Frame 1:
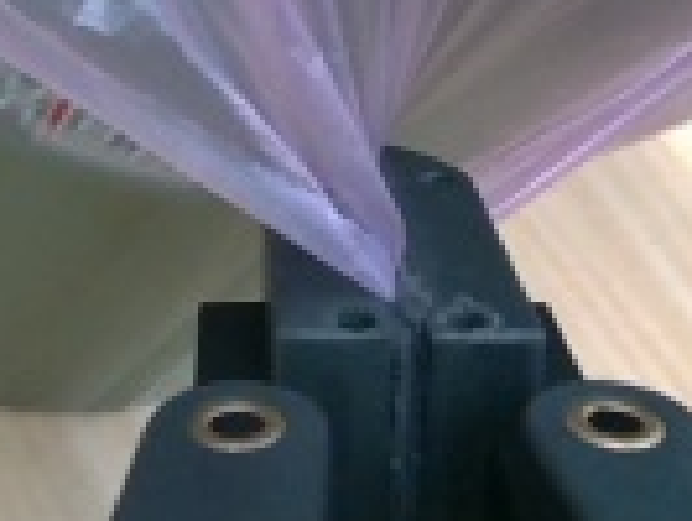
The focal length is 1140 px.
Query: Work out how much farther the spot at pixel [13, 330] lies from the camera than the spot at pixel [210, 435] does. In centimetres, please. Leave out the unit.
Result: 9
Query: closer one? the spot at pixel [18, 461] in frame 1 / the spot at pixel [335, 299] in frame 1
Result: spot at pixel [335, 299] in frame 1
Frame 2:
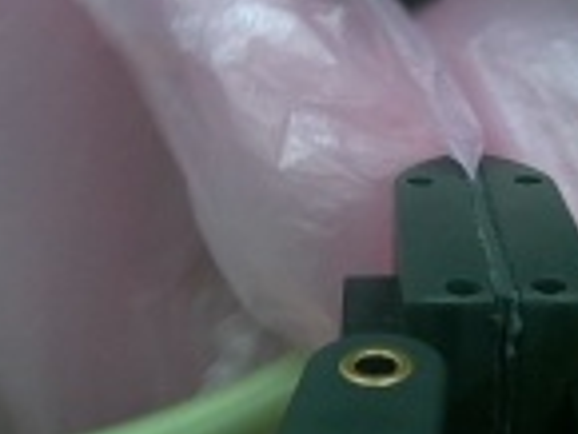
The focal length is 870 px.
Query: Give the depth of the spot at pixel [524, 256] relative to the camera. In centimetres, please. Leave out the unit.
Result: 8
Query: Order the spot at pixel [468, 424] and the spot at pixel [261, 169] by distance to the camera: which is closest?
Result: spot at pixel [468, 424]
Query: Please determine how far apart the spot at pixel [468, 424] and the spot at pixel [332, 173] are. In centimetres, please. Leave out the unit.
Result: 3
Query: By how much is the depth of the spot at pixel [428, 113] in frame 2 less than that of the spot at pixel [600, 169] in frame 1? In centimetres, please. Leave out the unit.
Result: 22
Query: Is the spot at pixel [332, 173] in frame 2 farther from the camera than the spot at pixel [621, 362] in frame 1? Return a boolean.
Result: false
